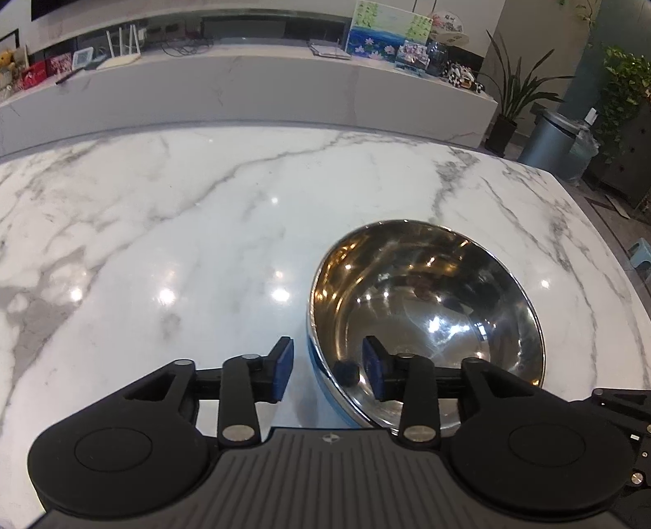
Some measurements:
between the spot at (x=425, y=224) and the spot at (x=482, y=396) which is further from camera the spot at (x=425, y=224)
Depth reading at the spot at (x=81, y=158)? approx. 284 millimetres
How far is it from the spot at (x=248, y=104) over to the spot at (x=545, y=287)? approx. 1242 millimetres
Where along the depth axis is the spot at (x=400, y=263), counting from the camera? approx. 175 millimetres
